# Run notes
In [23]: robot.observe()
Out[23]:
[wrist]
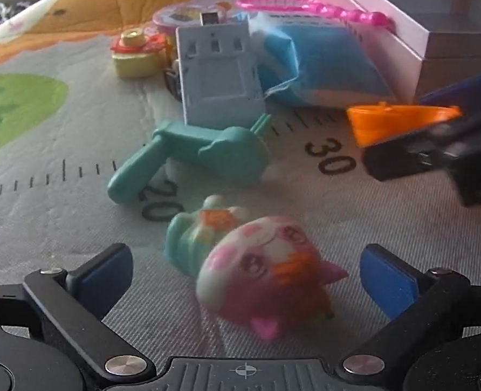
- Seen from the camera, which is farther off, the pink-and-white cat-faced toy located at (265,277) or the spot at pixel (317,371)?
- the pink-and-white cat-faced toy located at (265,277)
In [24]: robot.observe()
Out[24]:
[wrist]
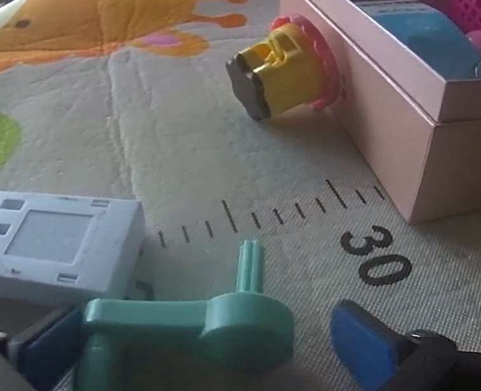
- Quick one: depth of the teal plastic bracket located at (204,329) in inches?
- 4.8 inches
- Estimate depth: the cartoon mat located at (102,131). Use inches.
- 9.9 inches
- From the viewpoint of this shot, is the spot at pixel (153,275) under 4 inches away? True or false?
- false
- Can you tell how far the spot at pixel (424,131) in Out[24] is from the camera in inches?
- 6.7 inches
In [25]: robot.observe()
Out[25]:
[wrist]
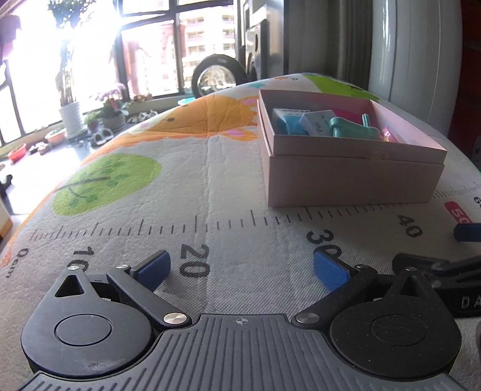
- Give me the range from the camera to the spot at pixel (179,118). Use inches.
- 15.0 inches
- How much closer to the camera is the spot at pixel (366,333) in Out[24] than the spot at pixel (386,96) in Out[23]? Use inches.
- 4.3 inches
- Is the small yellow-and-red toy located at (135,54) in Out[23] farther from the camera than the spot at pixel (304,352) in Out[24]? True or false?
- true
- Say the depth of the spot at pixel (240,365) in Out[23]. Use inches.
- 2.6 inches
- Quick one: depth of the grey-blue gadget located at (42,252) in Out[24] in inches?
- 6.3 inches
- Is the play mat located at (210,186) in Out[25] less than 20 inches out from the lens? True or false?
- true
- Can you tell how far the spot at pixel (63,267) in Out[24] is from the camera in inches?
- 6.1 inches
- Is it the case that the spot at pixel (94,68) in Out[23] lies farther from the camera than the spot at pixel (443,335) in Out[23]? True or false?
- true
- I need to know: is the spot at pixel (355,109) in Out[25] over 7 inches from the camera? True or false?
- true
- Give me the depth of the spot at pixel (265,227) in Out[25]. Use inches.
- 7.1 inches
